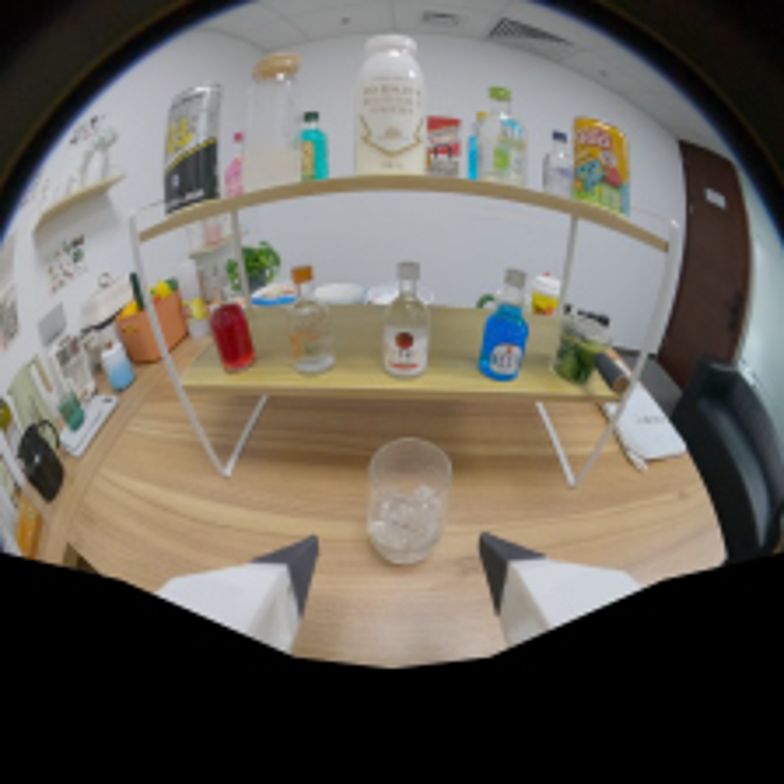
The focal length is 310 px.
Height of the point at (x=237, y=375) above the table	158 mm.
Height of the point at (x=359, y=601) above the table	0 mm.
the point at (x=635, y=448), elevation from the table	21 mm.
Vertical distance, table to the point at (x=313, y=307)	223 mm.
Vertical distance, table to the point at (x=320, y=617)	0 mm.
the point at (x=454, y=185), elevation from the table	323 mm.
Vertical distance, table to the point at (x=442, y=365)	160 mm.
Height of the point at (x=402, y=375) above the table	165 mm.
